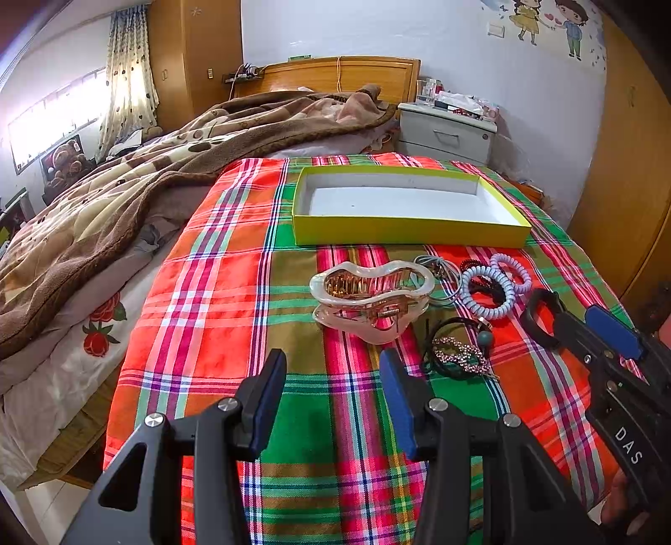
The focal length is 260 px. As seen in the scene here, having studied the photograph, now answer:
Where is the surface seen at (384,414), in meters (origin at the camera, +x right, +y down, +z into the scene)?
(0.031, 0.076, 0.139)

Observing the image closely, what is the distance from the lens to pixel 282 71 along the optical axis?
51.10 inches

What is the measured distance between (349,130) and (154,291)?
715 mm

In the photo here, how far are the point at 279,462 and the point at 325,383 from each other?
0.190 ft

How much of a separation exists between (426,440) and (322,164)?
444mm

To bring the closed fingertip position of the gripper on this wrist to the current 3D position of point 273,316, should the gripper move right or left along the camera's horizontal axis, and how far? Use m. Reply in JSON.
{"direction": "left", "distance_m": 0.044}

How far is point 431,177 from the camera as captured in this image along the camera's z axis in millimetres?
344

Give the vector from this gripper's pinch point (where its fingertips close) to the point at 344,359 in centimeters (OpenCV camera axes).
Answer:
(0.9, 1.3, 3.8)

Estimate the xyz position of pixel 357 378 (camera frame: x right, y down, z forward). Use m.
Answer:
(0.016, 0.058, 0.157)

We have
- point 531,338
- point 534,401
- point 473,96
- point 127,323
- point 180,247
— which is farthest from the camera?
point 473,96

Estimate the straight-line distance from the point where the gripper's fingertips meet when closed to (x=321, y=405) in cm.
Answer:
3.9

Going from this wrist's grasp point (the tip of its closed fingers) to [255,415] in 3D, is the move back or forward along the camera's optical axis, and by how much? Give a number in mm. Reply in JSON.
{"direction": "back", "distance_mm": 58}

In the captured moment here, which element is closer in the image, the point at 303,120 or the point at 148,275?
the point at 148,275

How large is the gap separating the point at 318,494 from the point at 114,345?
1.435ft

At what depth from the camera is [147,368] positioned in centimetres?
15.2

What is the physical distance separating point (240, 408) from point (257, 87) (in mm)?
2152

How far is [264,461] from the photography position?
11.7 cm

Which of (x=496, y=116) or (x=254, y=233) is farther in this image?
(x=496, y=116)

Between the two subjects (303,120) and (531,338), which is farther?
(303,120)

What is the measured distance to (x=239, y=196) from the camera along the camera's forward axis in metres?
0.34

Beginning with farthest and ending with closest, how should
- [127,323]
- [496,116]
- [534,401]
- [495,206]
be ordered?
[496,116], [127,323], [495,206], [534,401]

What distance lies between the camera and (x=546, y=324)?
0.18m

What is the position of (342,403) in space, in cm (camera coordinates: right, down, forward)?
(0.6, 7.0, 14.5)

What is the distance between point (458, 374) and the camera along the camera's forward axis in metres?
0.15

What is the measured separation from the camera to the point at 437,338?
0.571 feet

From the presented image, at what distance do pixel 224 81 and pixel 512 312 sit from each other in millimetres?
2300

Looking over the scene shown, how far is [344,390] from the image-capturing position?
0.15 meters
